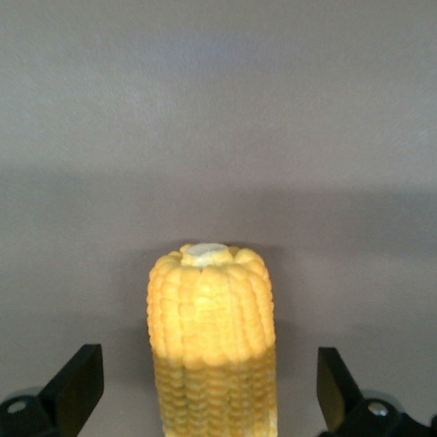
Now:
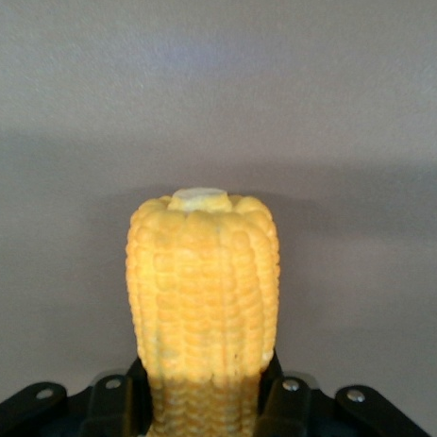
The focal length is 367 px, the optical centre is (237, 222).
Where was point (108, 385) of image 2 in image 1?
on the gripper
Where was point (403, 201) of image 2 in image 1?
[392, 225]
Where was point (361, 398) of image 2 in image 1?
on the gripper
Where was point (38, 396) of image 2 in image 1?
on the gripper
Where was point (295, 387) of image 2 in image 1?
on the gripper
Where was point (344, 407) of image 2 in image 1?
on the gripper
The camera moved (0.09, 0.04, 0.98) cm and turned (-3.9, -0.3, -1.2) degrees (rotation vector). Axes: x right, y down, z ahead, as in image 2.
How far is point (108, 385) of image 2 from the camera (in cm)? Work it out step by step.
In image 1: it moves with the camera, so can't triangulate
Depth: about 11.6 cm
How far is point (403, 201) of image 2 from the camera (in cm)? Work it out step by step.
In image 1: (392, 225)
Lens distortion: small
With the camera's turn undone = (392, 225) rotated by (3.9, 0.3, 1.2) degrees = (395, 203)
Shift in x = 395 - 403 = -8 px, too small to triangulate
Depth: about 14.9 cm
